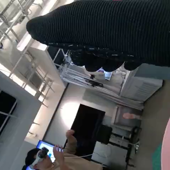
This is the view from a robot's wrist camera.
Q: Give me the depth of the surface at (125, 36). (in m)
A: 0.074 m
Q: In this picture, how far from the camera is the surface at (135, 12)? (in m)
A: 0.070 m
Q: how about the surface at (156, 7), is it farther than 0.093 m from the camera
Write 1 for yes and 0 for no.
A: 0
